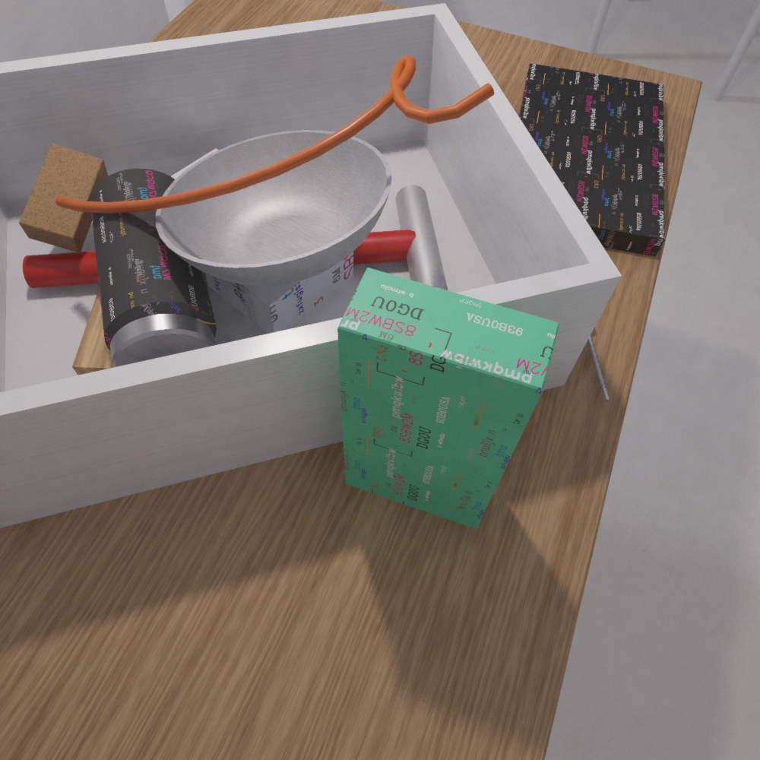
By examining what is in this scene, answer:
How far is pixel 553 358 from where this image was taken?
421 mm

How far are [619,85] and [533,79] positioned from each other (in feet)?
0.28

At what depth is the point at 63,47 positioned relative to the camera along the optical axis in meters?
0.73

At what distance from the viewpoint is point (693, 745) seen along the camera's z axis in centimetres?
93.0

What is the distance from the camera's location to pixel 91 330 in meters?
0.43

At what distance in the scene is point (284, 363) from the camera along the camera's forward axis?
0.34 m

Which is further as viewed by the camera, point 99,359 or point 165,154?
point 165,154

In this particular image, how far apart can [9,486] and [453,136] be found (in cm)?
41.2

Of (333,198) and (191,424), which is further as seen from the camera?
(333,198)

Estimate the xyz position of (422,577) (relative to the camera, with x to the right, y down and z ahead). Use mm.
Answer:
(26, 121, 385)

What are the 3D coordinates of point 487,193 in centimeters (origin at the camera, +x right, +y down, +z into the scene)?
(8.2, -14.3, 48.1)

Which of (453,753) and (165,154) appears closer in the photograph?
(453,753)

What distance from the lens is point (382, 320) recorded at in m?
0.27

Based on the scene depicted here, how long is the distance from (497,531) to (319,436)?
0.428 feet

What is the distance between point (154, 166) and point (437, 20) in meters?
0.26

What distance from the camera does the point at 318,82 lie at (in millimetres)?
520

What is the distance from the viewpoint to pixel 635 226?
51.9 centimetres

